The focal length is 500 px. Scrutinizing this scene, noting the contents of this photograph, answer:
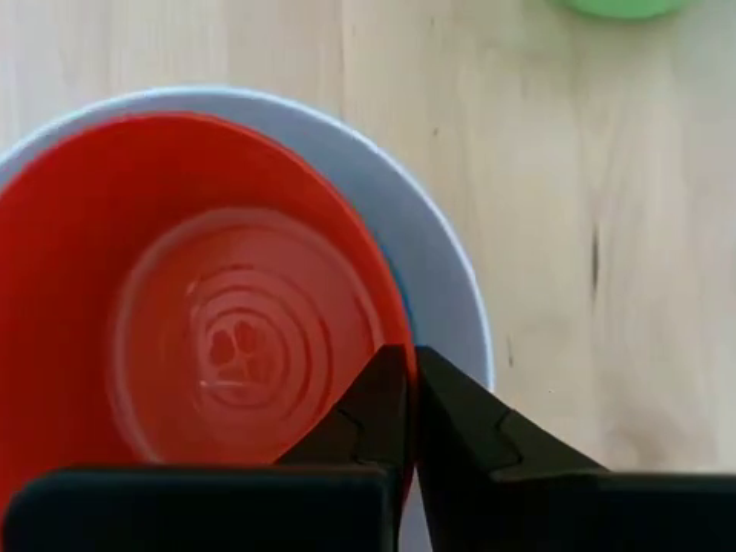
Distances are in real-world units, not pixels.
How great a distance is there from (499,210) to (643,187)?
0.211ft

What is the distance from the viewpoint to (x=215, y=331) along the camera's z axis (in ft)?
0.454

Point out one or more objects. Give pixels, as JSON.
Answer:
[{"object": "red bowl", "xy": [94, 278]}, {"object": "white bowl", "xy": [453, 278]}]

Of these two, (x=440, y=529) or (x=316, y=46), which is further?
(x=316, y=46)

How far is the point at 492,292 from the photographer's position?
0.665ft

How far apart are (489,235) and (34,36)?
20.3 cm

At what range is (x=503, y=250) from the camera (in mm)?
205

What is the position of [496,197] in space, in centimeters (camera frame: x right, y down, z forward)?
(5.3, -3.3, 20.7)

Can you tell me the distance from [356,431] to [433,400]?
0.018m

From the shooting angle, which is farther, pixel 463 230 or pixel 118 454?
pixel 463 230

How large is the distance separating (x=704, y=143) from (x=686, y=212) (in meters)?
0.033

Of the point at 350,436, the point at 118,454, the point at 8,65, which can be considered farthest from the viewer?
the point at 8,65

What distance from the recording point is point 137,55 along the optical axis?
0.659ft

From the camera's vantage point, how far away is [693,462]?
7.96 inches

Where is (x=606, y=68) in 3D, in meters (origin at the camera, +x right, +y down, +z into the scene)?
(0.104, -0.090, 0.218)

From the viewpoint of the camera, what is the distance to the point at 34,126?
0.195m

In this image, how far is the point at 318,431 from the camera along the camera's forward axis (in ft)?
0.218

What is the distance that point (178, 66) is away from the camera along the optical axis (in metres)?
0.202
